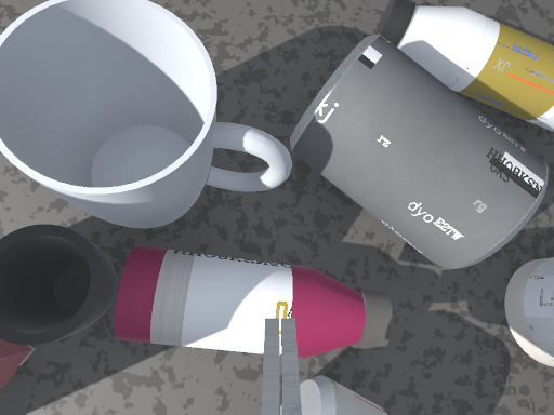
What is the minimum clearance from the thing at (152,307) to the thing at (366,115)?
1 inch
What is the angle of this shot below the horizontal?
74 degrees
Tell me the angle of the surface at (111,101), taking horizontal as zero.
84 degrees
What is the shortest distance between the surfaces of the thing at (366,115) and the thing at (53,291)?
4 inches
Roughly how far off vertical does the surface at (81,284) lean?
90 degrees
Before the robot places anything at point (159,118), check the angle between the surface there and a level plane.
80 degrees
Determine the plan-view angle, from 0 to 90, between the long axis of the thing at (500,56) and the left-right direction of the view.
19 degrees
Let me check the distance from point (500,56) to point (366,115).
5 inches
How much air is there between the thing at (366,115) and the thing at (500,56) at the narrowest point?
1 inch
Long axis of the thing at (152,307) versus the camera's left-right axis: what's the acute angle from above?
6 degrees
